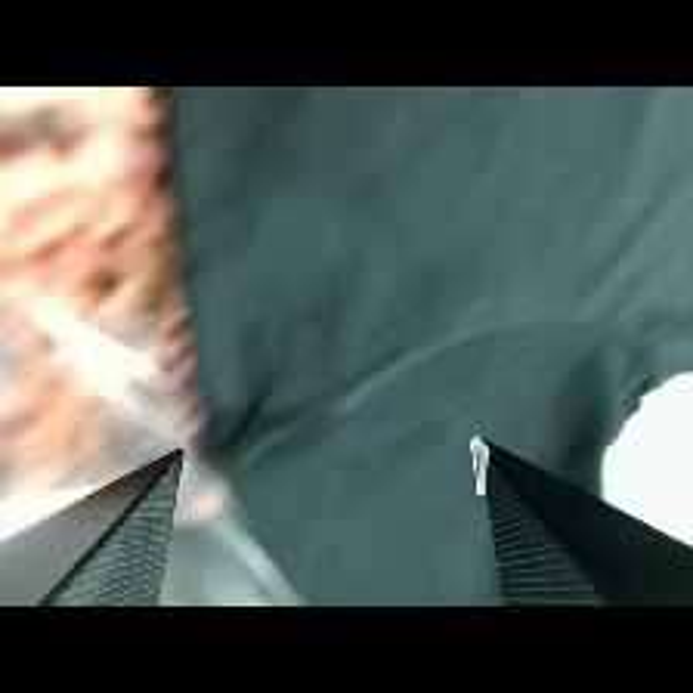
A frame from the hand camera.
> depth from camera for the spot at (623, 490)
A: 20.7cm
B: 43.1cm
B
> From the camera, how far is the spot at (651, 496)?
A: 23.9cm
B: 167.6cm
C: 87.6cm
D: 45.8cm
D
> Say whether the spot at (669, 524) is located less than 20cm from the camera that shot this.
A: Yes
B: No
B
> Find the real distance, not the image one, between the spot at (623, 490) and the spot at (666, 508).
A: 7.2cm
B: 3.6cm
A
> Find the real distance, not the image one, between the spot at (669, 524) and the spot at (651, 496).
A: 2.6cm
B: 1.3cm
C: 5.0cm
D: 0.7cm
C
